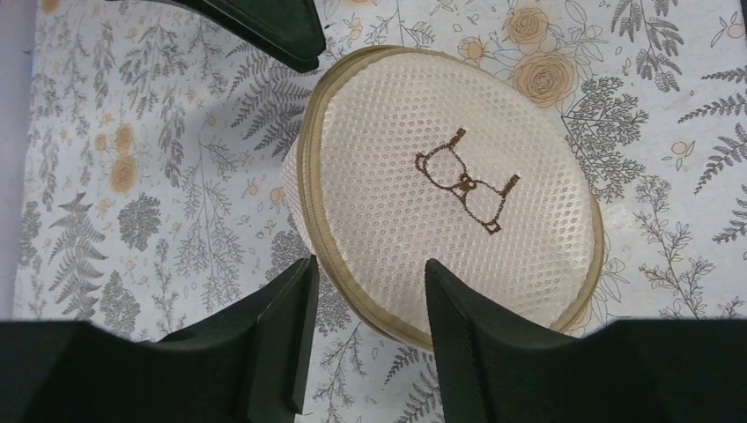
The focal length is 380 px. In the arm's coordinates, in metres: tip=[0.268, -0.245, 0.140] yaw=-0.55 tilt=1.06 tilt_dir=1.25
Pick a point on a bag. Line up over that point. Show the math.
Bag: at (432, 171)
Spot straight below the gripper: (383, 263)
Gap right in the image ~ 0.017 m
Gap up in the image ~ 0.045 m
Image right, in the arm's axes = (cos(yaw), sin(yaw)) = (cos(-0.55), sin(-0.55)) = (0.853, -0.523)
Image up, in the arm's axes = (-sin(yaw), cos(yaw)) = (0.523, 0.853)
Move = gap right * image right + gap up * image up = 0.017 * (0.853, -0.523) + 0.045 * (0.523, 0.853) = (0.038, 0.029) m
Target = tip + move = (0.268, -0.245) + (0.038, 0.029) = (0.306, -0.216) m
Distance to move = sqrt(0.038**2 + 0.029**2) = 0.048 m
Lined up to begin with (within 0.02 m)? 0.048 >= 0.02, so no
